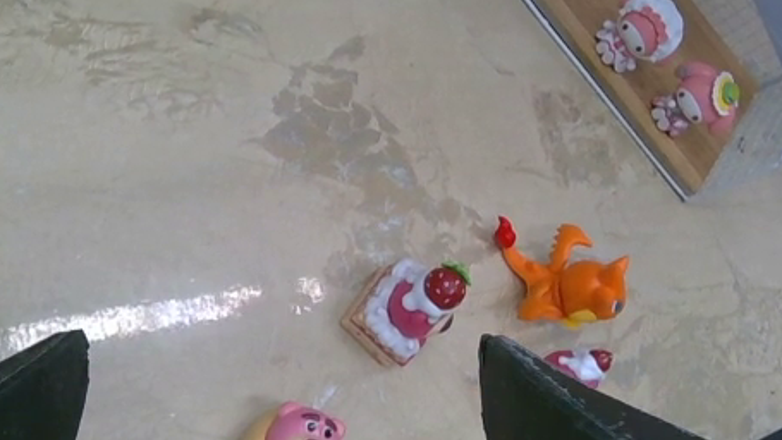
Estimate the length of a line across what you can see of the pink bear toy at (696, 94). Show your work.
Physical size ≈ 4.6 cm
Edge pixels: (696, 62), (696, 122)
Apparent size = 122 - 62 = 60 px
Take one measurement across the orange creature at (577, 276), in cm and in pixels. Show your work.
Physical size ≈ 7.0 cm
Edge pixels: (510, 269), (625, 281)
Apparent size = √((625 - 510)² + (281 - 269)²) = 116 px
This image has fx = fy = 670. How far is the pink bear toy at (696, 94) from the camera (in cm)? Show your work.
Distance from the camera = focal length · physical size / apparent size = 670 · 4.6 / 60 = 51.4 cm
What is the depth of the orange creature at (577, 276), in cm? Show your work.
Distance from the camera = focal length · physical size / apparent size = 670 · 7.0 / 116 = 40.4 cm
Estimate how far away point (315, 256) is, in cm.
38.2
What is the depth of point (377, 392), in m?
0.373
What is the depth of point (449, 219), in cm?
43.4
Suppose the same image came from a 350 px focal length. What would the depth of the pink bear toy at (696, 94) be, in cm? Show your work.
Distance from the camera = focal length · physical size / apparent size = 350 · 4.6 / 60 = 26.8 cm
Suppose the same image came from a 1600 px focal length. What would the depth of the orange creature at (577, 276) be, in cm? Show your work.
Distance from the camera = focal length · physical size / apparent size = 1600 · 7.0 / 116 = 96.6 cm
